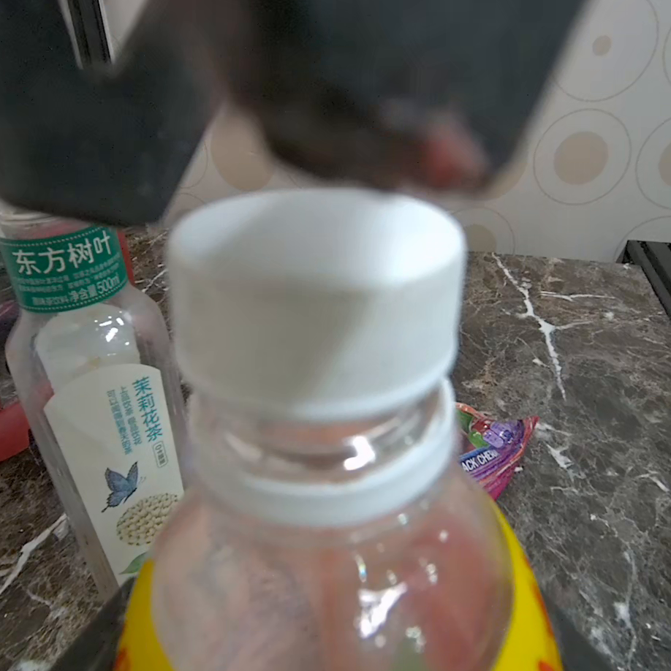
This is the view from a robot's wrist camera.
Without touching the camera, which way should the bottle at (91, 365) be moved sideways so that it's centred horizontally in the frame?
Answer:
right
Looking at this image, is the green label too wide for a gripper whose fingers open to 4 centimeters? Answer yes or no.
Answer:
no
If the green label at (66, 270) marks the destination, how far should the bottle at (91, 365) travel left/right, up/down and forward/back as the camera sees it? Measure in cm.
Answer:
left by 0.5 centimeters; up by 3.3 centimeters; back by 0.9 centimeters
